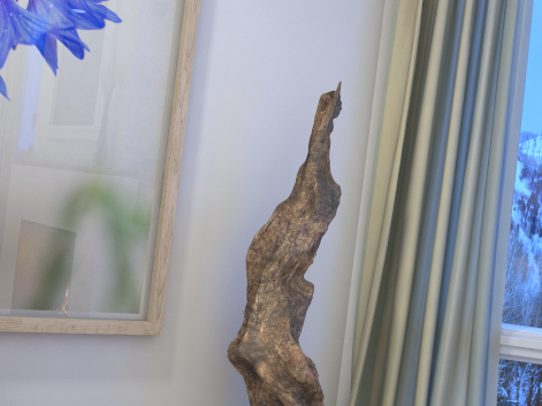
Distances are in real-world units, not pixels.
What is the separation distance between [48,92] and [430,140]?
39.4 inches

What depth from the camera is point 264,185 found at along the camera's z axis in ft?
8.56

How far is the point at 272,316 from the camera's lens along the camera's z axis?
2.37m

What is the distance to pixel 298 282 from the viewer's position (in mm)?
2431

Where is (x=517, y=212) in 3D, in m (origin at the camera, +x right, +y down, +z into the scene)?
(0.68, 0.03, 2.78)

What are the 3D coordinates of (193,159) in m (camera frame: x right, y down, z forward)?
(-0.19, -0.11, 2.50)

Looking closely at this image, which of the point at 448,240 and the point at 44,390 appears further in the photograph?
the point at 448,240

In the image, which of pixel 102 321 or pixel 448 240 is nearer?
pixel 102 321

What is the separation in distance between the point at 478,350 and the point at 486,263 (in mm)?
226

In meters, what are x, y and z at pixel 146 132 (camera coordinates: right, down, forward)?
(-0.29, -0.16, 2.42)

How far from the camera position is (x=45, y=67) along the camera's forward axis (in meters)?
2.28

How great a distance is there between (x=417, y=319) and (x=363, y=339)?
0.16 metres

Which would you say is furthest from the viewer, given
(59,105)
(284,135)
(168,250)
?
(284,135)

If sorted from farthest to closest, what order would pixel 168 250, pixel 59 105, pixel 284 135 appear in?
pixel 284 135
pixel 168 250
pixel 59 105

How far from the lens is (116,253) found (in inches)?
94.3

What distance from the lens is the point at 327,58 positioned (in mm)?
2690

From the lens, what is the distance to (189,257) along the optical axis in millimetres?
2510

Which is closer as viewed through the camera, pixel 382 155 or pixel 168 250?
pixel 168 250

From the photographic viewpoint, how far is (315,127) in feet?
8.09

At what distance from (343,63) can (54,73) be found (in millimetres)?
803

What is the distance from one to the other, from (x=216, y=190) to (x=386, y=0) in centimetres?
73

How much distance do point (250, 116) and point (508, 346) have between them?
36.5 inches

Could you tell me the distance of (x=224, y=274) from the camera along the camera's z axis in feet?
8.42
